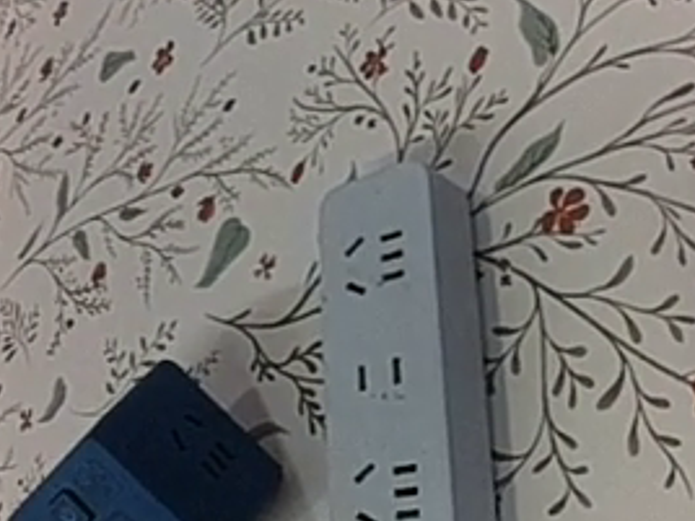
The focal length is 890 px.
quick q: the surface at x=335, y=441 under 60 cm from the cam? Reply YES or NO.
YES

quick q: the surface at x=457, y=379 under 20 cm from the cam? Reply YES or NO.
NO

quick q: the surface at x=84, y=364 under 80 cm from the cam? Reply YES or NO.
YES

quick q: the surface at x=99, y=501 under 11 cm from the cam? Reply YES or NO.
NO

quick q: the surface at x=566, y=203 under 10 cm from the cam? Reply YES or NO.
NO

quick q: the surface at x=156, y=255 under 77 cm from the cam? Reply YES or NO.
YES

